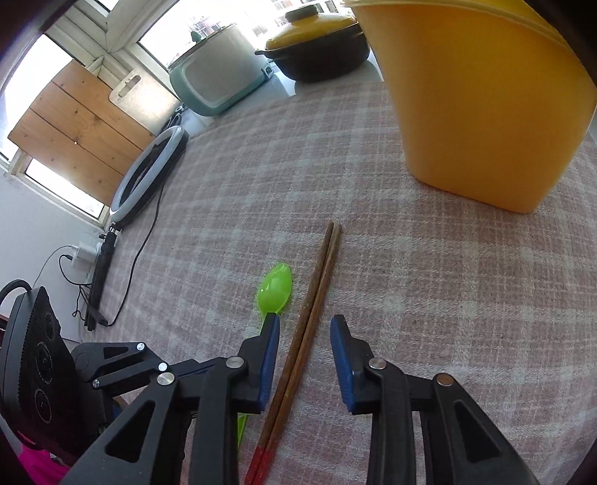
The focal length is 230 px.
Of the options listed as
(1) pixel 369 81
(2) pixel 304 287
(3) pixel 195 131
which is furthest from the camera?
(3) pixel 195 131

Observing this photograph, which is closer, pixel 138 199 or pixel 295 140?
pixel 295 140

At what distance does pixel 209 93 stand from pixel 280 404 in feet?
1.481

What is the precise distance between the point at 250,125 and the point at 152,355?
302 millimetres

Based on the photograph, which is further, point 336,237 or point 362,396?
point 336,237

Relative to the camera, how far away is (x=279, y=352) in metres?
0.152

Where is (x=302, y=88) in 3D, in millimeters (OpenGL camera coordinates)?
(3, 254, -273)

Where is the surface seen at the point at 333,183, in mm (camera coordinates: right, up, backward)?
(28, 63, -183)

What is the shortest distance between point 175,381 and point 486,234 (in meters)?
0.188

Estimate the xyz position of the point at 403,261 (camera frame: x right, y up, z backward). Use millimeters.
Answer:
(66, -1, -138)

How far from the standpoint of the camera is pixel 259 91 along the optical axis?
1.093 ft

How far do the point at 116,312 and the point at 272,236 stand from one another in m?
0.316

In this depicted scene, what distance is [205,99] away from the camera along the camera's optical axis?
12.03 inches

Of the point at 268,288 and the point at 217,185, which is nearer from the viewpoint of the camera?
the point at 268,288

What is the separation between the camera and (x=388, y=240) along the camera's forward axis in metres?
0.147

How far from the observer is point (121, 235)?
368 mm

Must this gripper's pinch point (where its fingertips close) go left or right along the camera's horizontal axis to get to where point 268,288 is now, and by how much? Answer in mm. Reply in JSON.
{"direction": "left", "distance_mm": 24}

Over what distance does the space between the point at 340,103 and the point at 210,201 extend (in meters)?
0.194

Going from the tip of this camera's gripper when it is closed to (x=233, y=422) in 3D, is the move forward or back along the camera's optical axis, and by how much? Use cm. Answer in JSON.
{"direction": "back", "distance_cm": 7.5}

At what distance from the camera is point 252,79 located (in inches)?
12.72

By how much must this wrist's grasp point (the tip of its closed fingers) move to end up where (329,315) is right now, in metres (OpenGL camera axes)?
(0.018, 0.000, -0.018)

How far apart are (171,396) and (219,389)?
18 millimetres

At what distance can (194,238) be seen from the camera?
0.238m

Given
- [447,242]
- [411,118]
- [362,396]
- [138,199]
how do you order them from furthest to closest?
[138,199], [447,242], [411,118], [362,396]

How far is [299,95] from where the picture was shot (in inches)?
10.43

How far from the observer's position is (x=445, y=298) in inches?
4.65

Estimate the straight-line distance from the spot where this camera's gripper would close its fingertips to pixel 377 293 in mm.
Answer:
51
